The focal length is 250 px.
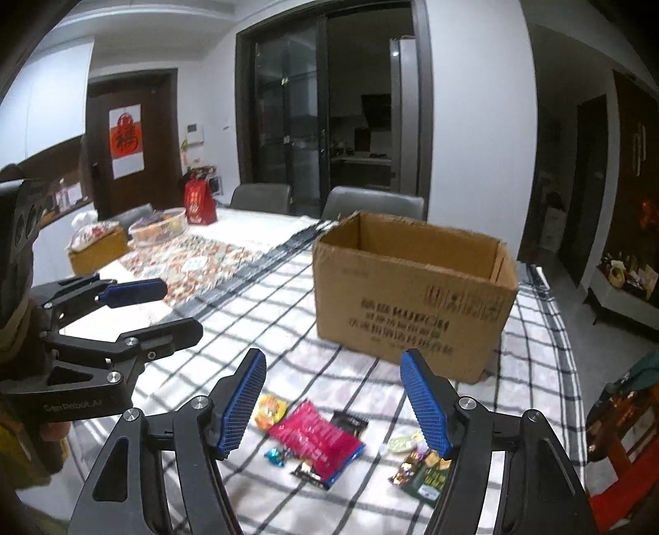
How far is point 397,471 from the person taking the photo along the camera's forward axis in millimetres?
184

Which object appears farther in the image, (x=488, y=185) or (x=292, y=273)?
(x=488, y=185)

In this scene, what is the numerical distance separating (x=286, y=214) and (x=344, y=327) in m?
0.734

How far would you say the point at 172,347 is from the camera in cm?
11.2

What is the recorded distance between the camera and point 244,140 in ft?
5.893

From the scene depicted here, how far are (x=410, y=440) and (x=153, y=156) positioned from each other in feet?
8.697

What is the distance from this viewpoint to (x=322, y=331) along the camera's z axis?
0.352 meters

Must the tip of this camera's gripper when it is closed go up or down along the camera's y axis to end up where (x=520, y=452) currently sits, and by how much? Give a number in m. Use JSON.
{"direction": "down", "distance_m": 0.020}

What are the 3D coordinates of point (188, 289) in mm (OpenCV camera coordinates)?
(-318, 13, 494)

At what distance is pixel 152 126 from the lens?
1545mm

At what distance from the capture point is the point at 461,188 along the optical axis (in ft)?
3.964

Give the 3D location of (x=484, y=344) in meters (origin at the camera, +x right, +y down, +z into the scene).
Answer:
(0.164, 0.066, 0.235)

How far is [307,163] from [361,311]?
1726 millimetres

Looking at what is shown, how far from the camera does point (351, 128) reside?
3443mm

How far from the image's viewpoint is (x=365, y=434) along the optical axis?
0.767 ft

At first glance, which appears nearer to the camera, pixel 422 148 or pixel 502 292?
pixel 502 292

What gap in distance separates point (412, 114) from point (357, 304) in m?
1.482

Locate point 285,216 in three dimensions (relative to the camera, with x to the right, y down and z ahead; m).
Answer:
(-0.182, -0.253, 0.929)

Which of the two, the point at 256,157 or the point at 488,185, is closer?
the point at 488,185

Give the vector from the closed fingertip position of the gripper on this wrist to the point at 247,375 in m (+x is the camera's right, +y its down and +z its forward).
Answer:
(-0.037, 0.002, -0.033)

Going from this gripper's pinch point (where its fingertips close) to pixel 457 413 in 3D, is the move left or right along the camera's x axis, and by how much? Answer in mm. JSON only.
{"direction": "right", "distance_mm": 42}

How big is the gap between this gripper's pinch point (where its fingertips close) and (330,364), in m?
0.206

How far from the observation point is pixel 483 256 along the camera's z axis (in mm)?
323

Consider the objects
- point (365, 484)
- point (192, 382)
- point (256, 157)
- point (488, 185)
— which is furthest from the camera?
point (256, 157)

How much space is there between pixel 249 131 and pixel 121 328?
6.553ft

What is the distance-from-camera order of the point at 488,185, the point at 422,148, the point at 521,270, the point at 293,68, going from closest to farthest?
the point at 521,270 < the point at 488,185 < the point at 422,148 < the point at 293,68

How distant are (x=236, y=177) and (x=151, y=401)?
2.136 m
